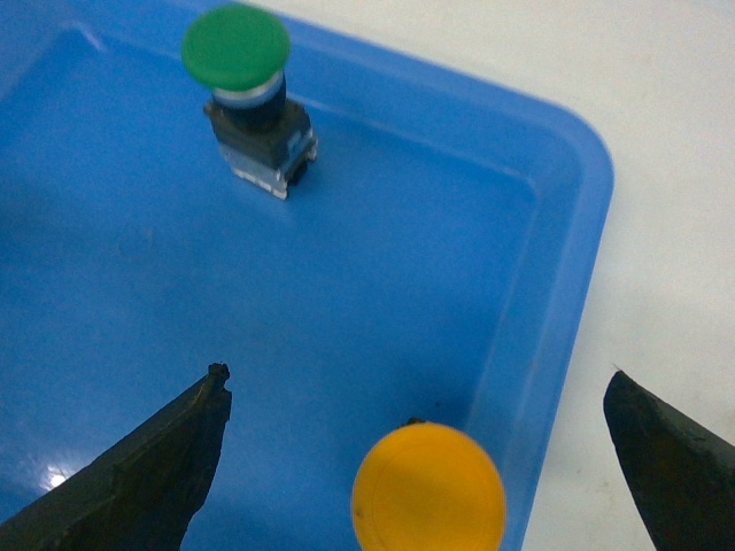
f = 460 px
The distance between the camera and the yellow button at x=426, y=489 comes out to 11.6 cm.
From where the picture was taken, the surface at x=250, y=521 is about 17.9 cm away.
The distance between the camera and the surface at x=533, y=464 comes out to 16.2 cm.
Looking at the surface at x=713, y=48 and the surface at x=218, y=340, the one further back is the surface at x=713, y=48.
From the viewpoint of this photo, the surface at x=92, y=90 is 24.9 cm away.
